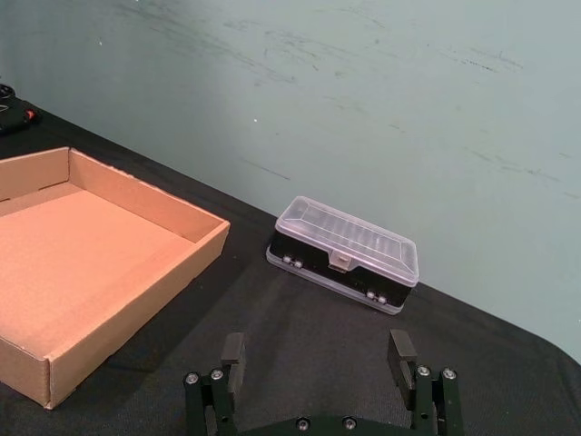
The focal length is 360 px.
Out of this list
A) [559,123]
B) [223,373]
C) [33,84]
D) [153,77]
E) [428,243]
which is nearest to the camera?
[223,373]

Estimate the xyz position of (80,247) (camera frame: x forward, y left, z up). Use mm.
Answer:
(309, 182, -25)

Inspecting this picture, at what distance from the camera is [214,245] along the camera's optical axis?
1.098ft

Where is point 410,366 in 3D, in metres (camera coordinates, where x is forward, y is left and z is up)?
(0.142, -0.048, -0.059)

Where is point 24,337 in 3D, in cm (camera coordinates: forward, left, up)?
(22.5, 16.8, -7.5)

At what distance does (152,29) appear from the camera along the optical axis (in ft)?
2.40

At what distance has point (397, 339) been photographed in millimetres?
153

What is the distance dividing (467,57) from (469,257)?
35.1 cm

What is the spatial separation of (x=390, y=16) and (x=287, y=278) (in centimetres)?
47.6

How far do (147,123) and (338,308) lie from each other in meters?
0.67

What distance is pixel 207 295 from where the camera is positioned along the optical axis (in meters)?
0.31

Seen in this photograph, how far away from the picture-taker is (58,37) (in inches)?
32.25

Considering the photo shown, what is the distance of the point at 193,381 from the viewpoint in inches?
5.18

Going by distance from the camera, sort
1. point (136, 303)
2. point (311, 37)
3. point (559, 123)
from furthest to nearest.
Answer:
point (311, 37) → point (559, 123) → point (136, 303)

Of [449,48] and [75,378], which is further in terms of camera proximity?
[449,48]

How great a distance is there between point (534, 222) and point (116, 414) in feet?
2.20

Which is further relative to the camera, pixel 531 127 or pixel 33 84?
pixel 33 84

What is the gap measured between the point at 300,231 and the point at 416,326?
0.16m

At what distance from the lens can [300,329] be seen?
313mm

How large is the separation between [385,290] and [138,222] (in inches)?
10.27

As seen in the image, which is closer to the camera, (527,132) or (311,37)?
(527,132)

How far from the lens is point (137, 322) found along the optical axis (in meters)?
0.25

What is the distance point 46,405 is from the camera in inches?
7.67
